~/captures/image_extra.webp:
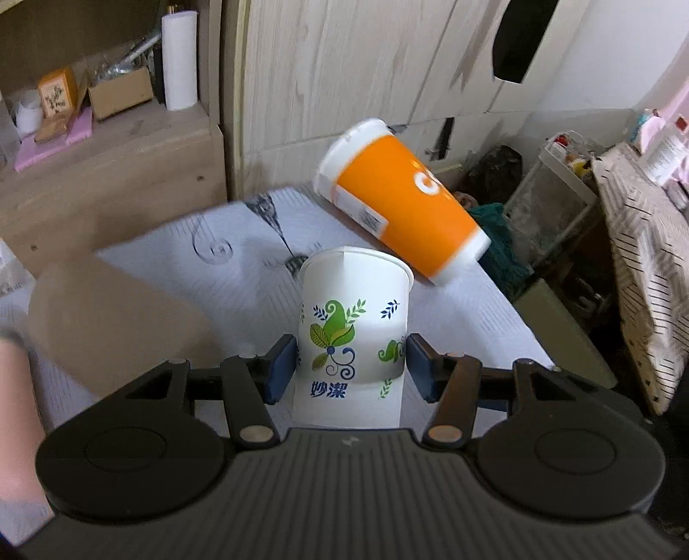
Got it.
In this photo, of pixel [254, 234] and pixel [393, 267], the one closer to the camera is pixel [393, 267].
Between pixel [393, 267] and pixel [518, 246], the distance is 36 inches.
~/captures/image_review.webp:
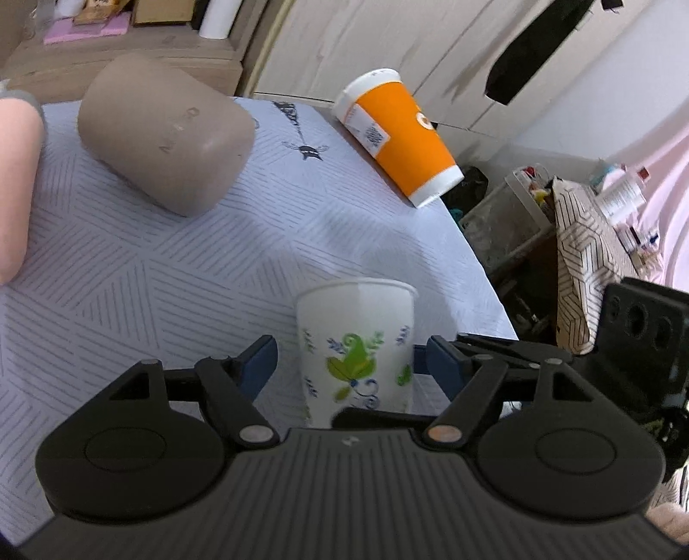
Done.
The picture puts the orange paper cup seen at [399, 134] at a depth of 11 inches.
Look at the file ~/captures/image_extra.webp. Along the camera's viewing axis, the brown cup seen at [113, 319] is 5 inches out.
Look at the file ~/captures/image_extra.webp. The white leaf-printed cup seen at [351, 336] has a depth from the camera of 5 inches.
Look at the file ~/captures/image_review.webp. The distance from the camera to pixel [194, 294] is 7 inches.
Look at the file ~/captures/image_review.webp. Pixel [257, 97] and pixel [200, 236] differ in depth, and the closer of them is pixel [200, 236].
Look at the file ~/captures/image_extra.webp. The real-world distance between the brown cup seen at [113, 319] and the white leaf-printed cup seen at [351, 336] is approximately 4 inches.
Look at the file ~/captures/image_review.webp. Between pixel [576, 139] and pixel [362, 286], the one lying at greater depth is pixel [576, 139].
